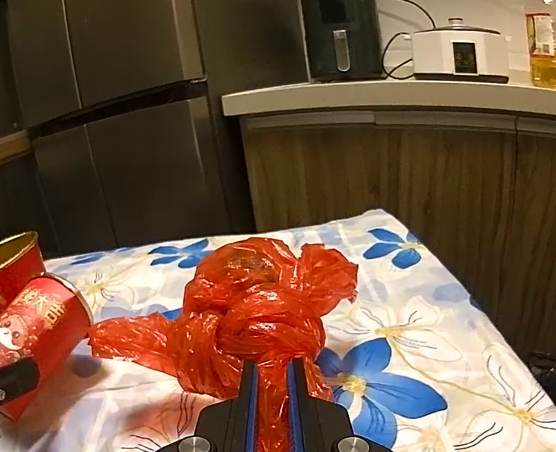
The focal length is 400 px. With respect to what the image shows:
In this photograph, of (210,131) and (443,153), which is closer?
(443,153)

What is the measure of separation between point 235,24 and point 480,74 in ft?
2.045

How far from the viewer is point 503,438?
165mm

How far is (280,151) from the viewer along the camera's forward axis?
0.902m

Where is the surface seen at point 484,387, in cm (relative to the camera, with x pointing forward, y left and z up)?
(20.8, -13.1, -9.7)

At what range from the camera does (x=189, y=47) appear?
778mm

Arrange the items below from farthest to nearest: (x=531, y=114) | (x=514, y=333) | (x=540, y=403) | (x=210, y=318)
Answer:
(x=514, y=333) > (x=531, y=114) > (x=540, y=403) > (x=210, y=318)

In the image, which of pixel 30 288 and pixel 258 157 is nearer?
pixel 30 288

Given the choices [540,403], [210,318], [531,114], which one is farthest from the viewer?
[531,114]

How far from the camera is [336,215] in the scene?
35.46 inches

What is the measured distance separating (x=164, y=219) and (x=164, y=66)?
372 millimetres

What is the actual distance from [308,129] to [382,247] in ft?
1.632

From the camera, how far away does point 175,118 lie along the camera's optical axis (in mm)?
822

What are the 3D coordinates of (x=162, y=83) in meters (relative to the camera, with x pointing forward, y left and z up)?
(0.799, 0.247, 0.316)

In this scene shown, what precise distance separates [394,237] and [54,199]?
1120 millimetres

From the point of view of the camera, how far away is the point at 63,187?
1.094 metres

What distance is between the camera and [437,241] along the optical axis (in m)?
0.813

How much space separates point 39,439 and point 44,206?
1.294 m

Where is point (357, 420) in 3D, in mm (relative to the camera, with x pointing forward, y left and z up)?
(193, -44, -105)

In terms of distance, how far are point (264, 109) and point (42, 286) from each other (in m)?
0.721

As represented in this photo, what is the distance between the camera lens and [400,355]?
9.74 inches

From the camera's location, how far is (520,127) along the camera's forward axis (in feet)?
2.138

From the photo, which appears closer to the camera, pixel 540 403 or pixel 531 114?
pixel 540 403
